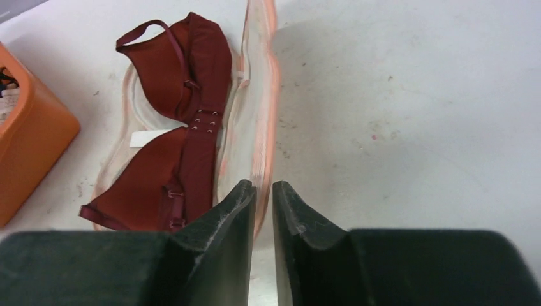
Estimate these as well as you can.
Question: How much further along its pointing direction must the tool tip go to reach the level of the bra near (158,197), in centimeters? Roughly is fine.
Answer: 8 cm

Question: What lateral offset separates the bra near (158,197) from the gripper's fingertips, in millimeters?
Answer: left by 124 mm

